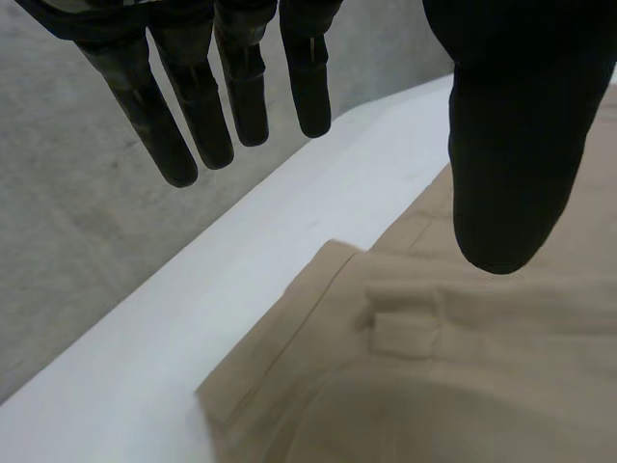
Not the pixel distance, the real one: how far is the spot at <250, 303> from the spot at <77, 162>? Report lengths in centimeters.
32.5 cm
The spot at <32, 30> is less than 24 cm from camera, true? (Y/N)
N
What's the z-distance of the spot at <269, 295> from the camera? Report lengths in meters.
0.335 m
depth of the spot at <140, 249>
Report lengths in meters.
0.538 m
